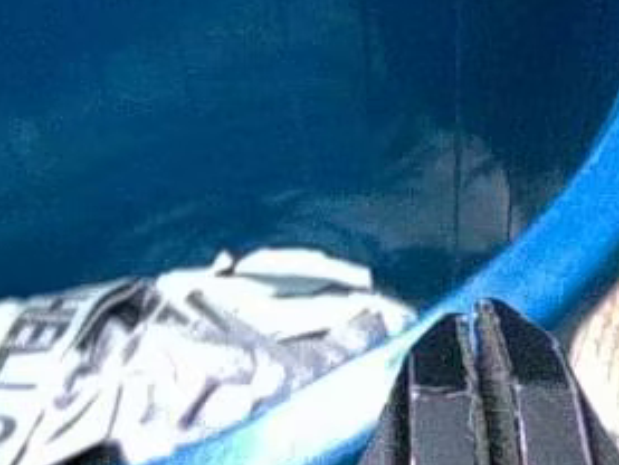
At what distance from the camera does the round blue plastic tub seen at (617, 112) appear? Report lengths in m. 0.164 metres
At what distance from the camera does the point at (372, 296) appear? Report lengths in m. 0.384 metres
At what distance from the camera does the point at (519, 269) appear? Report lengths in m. 0.131 metres
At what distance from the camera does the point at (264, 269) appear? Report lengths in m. 0.392 metres
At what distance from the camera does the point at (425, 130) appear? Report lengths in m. 0.356 metres
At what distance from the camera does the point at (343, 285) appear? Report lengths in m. 0.388 metres
